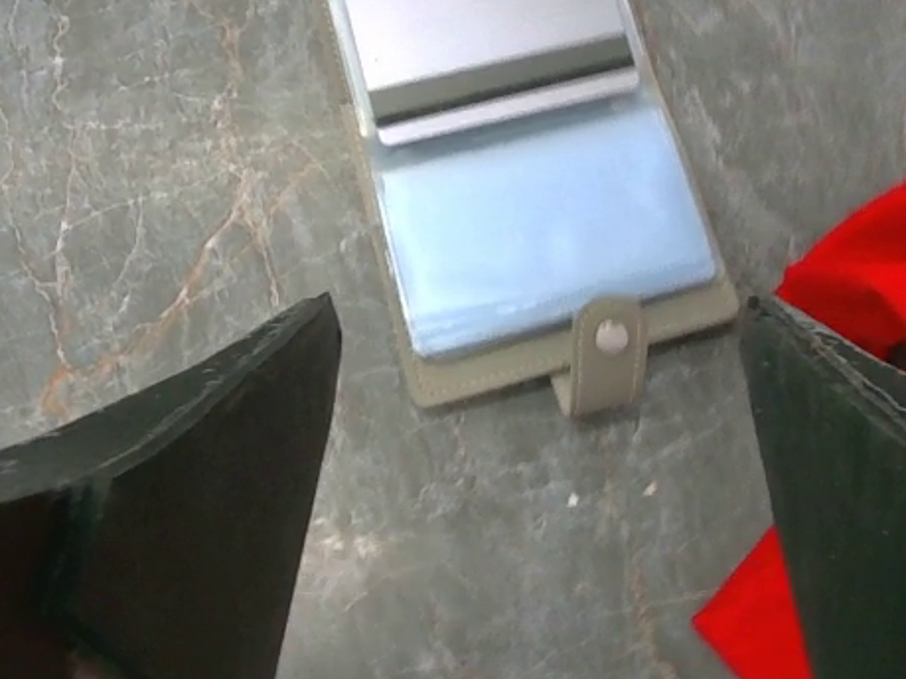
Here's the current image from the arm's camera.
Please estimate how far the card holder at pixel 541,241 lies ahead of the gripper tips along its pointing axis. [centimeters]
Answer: 7.8 cm ahead.
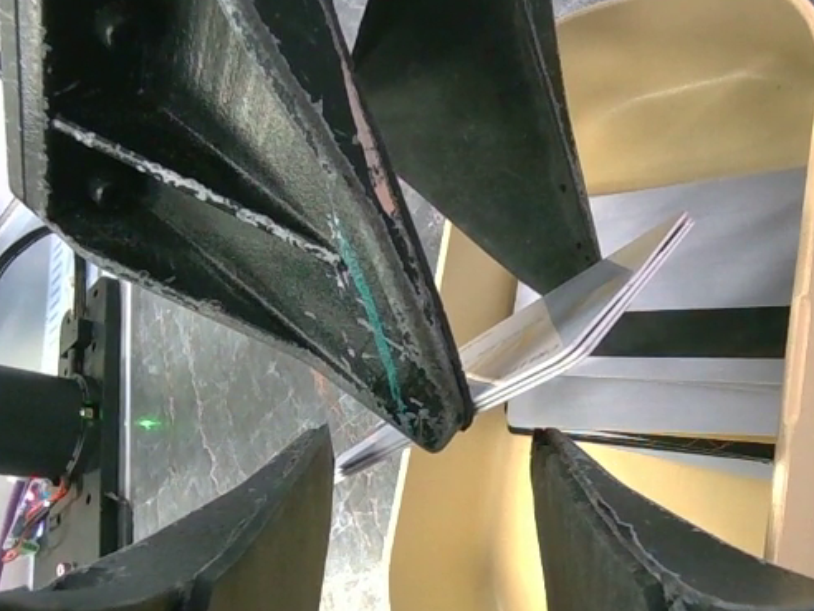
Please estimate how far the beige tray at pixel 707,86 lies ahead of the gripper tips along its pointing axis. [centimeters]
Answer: 10.8 cm ahead.
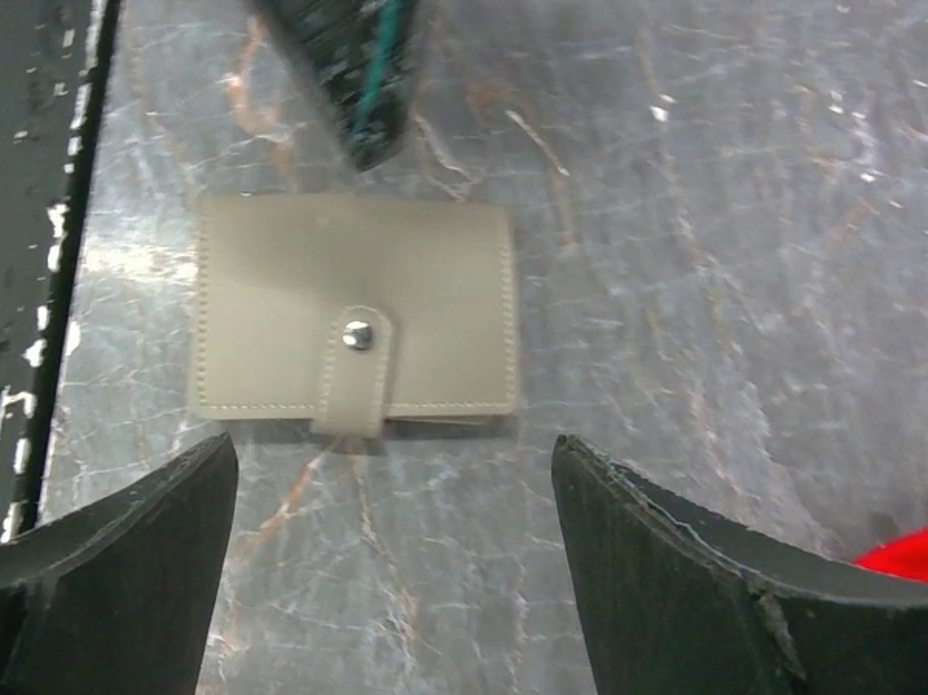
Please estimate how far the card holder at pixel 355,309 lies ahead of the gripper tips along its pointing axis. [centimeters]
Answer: 8.4 cm ahead.
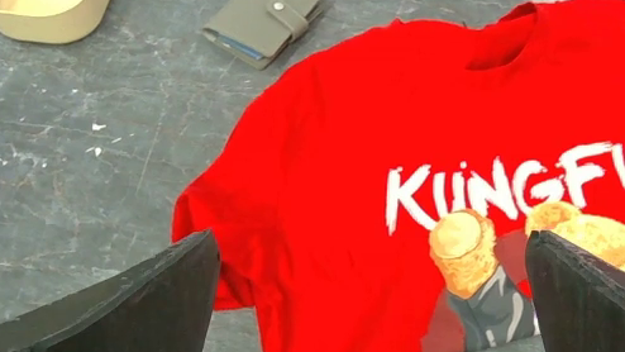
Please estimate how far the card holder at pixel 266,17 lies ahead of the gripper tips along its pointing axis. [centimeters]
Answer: 36.6 cm ahead.
